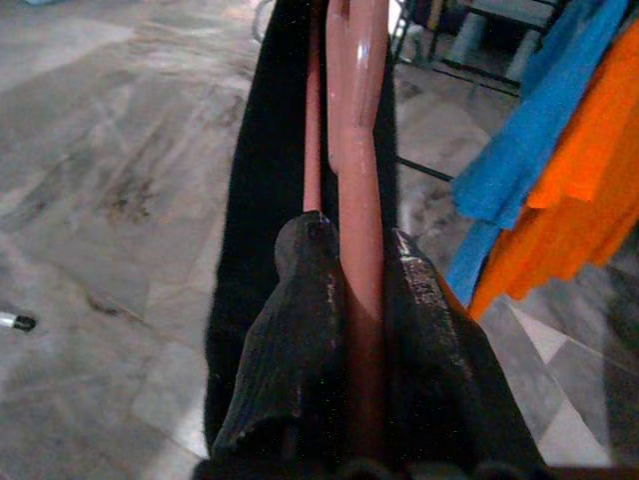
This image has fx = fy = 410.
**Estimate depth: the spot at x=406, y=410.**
Approximately 2.4in.

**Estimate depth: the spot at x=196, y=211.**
Approximately 40.5in.

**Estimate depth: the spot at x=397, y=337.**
Approximately 2.5in.

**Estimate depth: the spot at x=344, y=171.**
Approximately 3.5in.

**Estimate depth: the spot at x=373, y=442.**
Approximately 2.5in.

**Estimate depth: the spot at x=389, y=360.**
Approximately 2.7in.

